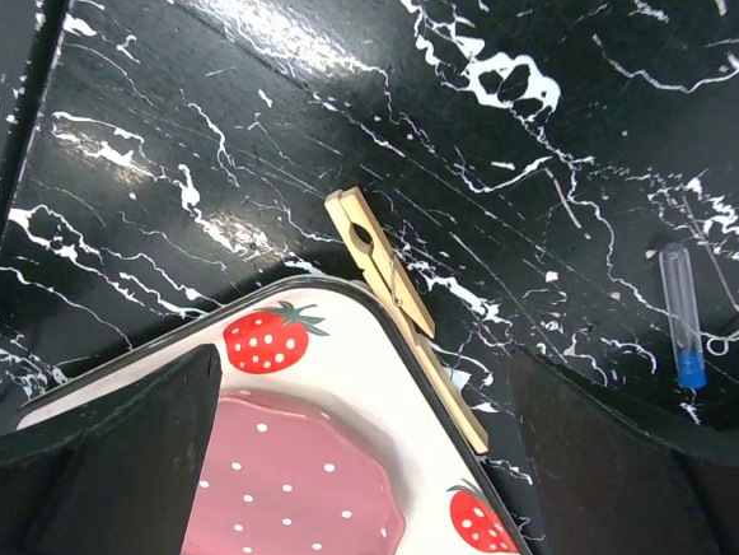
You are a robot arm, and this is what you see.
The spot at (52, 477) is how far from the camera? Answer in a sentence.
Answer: Relative to the camera, the spot at (52, 477) sits at a depth of 6.9 cm.
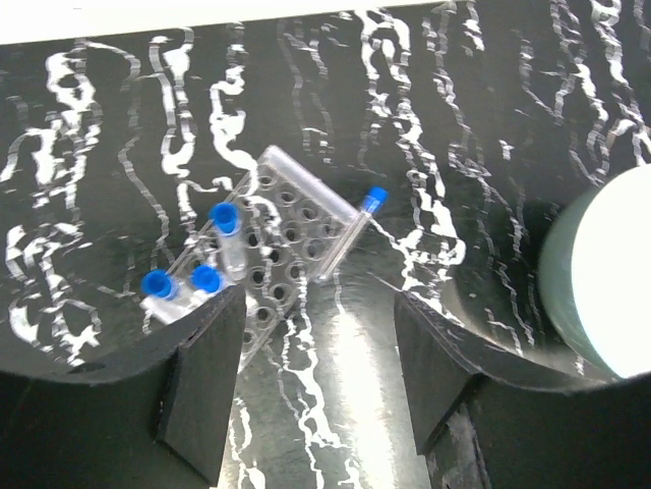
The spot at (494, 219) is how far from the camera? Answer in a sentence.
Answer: Relative to the camera, the spot at (494, 219) sits at a depth of 32.4 cm.
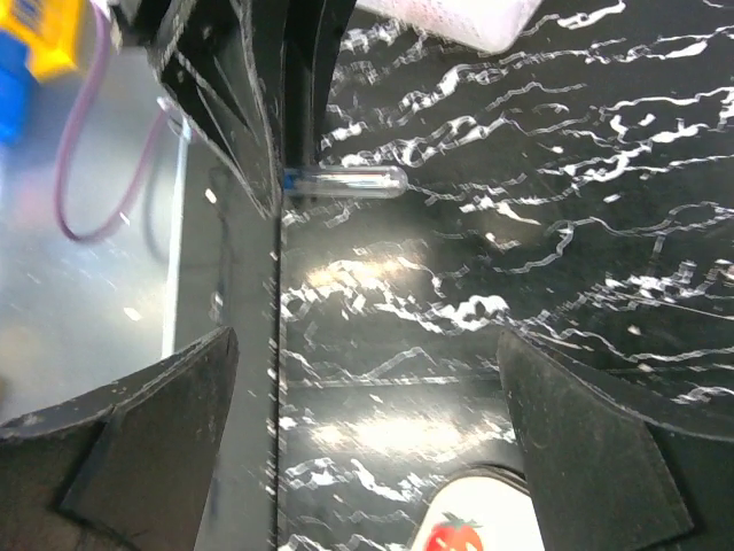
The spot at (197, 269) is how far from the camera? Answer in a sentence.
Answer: Relative to the camera, the spot at (197, 269) sits at a depth of 46.7 cm.
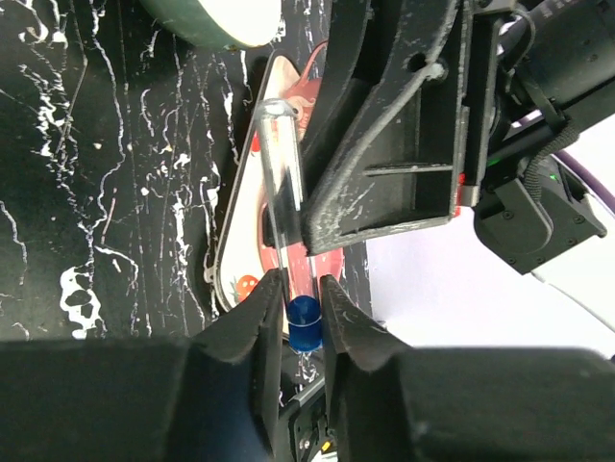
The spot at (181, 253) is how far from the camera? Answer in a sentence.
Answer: Relative to the camera, the spot at (181, 253) sits at a depth of 33.5 cm.
